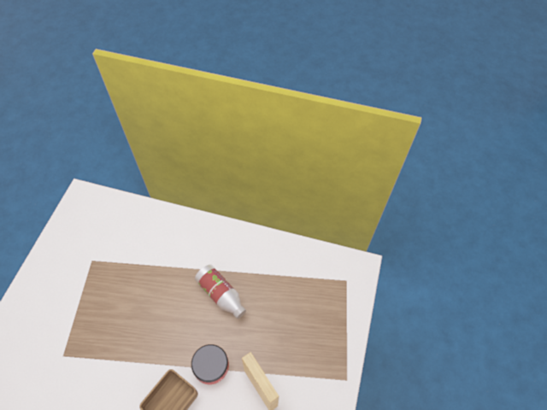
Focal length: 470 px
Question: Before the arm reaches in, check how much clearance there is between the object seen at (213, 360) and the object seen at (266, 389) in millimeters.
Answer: Around 37 mm

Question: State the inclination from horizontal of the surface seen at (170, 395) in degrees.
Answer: Around 0 deg

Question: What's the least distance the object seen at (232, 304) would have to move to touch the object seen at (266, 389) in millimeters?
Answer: Around 112 mm

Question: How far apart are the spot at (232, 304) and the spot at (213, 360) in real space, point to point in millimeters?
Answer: Around 133 mm

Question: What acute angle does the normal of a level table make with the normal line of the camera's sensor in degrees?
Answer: Around 31 deg

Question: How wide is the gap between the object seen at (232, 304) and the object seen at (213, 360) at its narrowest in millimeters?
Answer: Around 76 mm

